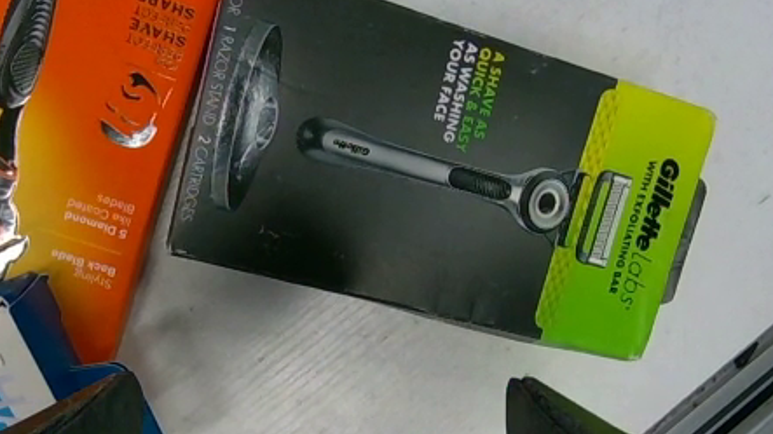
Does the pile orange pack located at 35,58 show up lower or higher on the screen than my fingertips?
The pile orange pack located at 35,58 is higher in the image.
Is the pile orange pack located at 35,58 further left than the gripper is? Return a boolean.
True
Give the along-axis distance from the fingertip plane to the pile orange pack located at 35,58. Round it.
About 13 centimetres, forward only.
